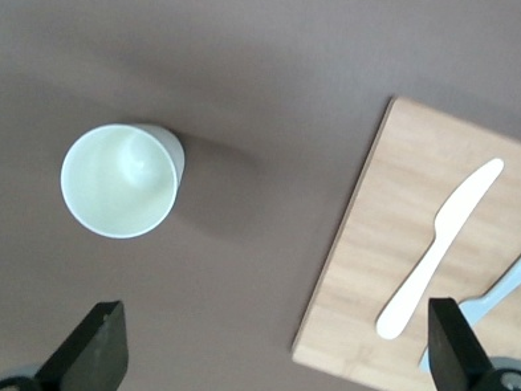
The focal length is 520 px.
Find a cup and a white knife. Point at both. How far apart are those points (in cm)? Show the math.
Cup: at (123, 170), depth ≈ 40.8 cm
White knife: at (456, 210), depth ≈ 41.8 cm
Gap across the image ≈ 27.0 cm
Depth gap = 41.8 − 40.8 = 1.0 cm
Straight-line distance = √(gap across the image² + depth gap²) = √(27.0² + 1.0²) = 27.0 cm
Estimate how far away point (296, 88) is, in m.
0.418
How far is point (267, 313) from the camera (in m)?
0.437
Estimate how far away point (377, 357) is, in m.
0.433
